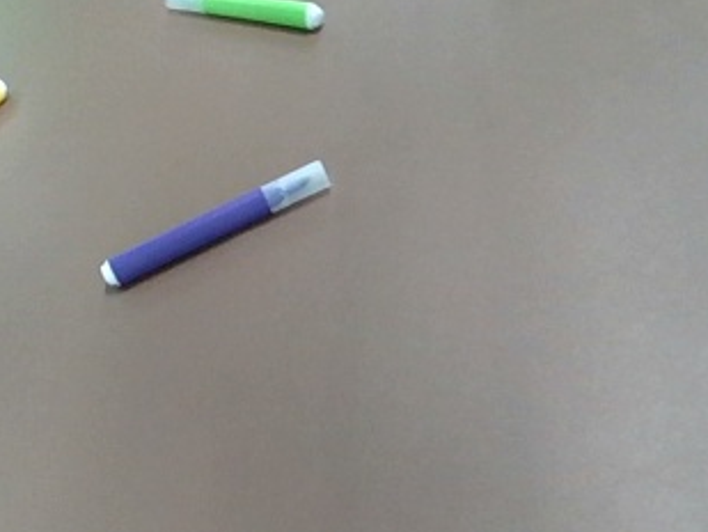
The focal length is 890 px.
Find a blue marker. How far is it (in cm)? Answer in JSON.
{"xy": [296, 186], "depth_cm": 47.7}
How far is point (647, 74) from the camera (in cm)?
46.4
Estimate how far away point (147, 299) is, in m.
0.471
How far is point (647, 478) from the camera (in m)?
0.342
